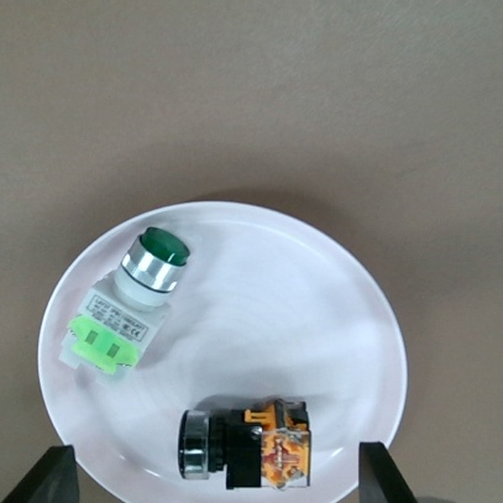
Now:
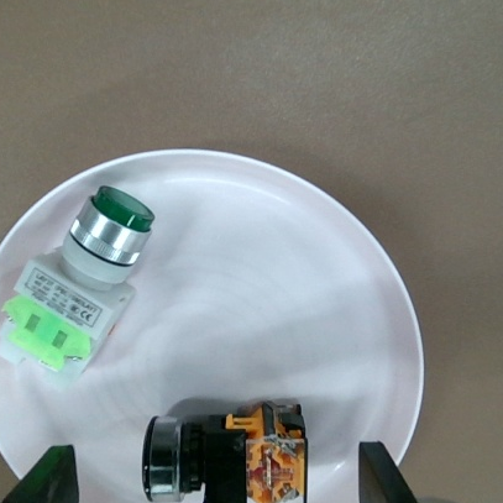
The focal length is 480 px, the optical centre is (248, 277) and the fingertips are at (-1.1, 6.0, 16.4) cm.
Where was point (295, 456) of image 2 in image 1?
[301, 445]
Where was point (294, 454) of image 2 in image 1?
[300, 443]
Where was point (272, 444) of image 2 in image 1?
[282, 435]
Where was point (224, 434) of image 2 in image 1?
[243, 426]
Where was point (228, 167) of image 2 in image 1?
[249, 214]
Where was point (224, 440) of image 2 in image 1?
[243, 431]
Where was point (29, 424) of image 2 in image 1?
[82, 415]
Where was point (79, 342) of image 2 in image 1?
[129, 353]
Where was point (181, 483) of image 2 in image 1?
[209, 465]
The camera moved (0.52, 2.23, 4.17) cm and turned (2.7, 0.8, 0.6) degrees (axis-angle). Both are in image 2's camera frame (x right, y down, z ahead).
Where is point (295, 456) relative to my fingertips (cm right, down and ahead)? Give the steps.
In image 1: (301, 445)
Lens distortion: small
With the camera's turn undone = (301, 445) rotated by (-2.7, -0.8, -0.6) degrees = (297, 470)
Parallax in y = 470 - 456 = 14 px
Pixels from centre = 470 - 277 = 193 px
Depth = (focal length * move down - pixels from centre * move ahead) / parallax = (480 * 2.23 - 193 * 4.17) / 14 = (1070.4 - 804.81) / 14 = 265.59 / 14 = 19.0 cm
Right of the camera = (x - centre x) * depth / focal length = (295 - 248) * 19.0 / 480 = 1.9 cm
Down from the camera = (y - centre y) * depth / focal length = (456 - 277) * 19.0 / 480 = 7.1 cm
Offset = (right, down, depth) - fingertips = (1.9, 7.1, 19.0) - (-1.1, 6.0, 16.4) = (3.0, 1.1, 2.6) cm
Between the fingers? no
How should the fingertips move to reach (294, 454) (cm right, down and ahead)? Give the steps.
In image 1: (300, 443)
Lens distortion: small
With the camera's turn undone = (300, 443) rotated by (-2.7, -0.8, -0.6) degrees = (296, 468)
Parallax in y = 468 - 454 = 14 px
Pixels from centre = 468 - 277 = 191 px
Depth = (focal length * move down - pixels from centre * move ahead) / parallax = (480 * 2.23 - 191 * 4.17) / 14 = (1070.4 - 796.47) / 14 = 273.93 / 14 = 19.6 cm
Right of the camera = (x - centre x) * depth / focal length = (294 - 248) * 19.6 / 480 = 1.9 cm
Down from the camera = (y - centre y) * depth / focal length = (454 - 277) * 19.6 / 480 = 7.2 cm
Offset = (right, down, depth) - fingertips = (1.9, 7.2, 19.6) - (-1.1, 6.0, 16.4) = (3.0, 1.2, 3.2) cm
Between the fingers? no
